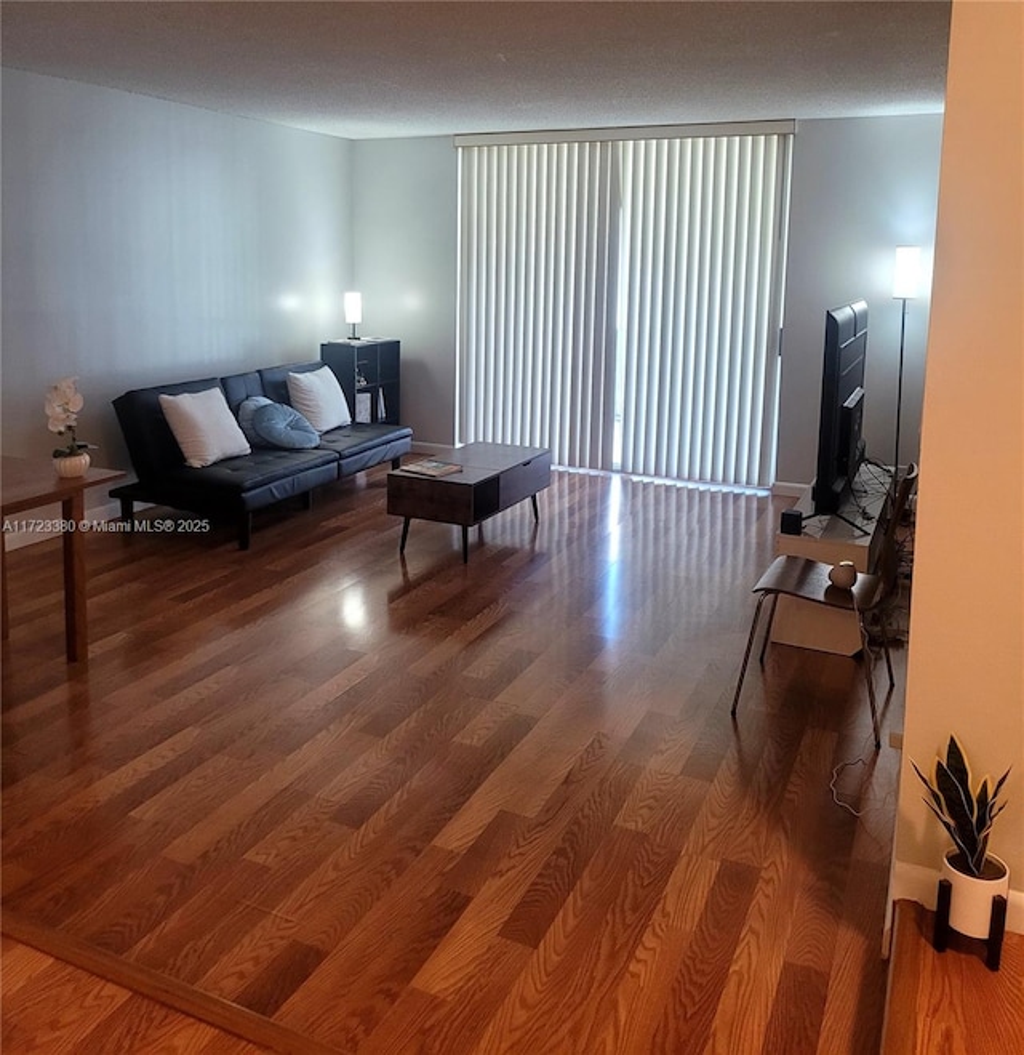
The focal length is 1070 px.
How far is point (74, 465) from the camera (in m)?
3.871
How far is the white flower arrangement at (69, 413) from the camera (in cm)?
393.8
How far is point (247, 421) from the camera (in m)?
6.449
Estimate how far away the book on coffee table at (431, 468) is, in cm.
567.4
